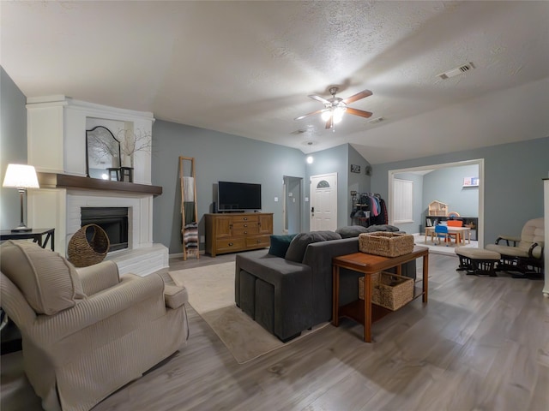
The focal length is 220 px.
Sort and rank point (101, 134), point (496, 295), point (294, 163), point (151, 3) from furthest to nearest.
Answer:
point (294, 163), point (101, 134), point (496, 295), point (151, 3)

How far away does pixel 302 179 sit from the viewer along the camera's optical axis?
22.8 feet

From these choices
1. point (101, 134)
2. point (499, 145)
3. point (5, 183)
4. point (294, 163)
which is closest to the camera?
point (5, 183)

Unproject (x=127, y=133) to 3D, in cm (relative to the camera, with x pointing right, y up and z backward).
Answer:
(-256, 126, -389)

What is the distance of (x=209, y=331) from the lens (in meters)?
1.98

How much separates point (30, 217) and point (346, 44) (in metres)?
4.54

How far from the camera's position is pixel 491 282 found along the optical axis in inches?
126

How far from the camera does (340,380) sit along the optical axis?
1.42 meters

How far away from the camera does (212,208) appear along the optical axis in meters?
5.12

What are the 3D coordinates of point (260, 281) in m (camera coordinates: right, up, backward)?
(-0.13, -0.69, -2.03)

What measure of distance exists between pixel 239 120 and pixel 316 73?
201cm

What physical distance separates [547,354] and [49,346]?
10.5 ft

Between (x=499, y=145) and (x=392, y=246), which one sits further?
(x=499, y=145)

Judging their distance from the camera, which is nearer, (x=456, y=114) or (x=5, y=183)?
(x=5, y=183)

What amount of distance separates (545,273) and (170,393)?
4.23m

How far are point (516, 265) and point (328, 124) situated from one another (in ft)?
12.4

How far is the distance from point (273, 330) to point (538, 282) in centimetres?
406

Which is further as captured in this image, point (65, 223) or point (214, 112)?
point (214, 112)

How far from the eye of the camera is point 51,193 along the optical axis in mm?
3104

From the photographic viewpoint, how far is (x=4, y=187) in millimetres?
2514

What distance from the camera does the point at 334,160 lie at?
6113mm

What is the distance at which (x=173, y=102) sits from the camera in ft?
11.7

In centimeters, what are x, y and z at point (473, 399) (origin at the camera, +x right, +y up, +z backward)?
(115, -112, -128)
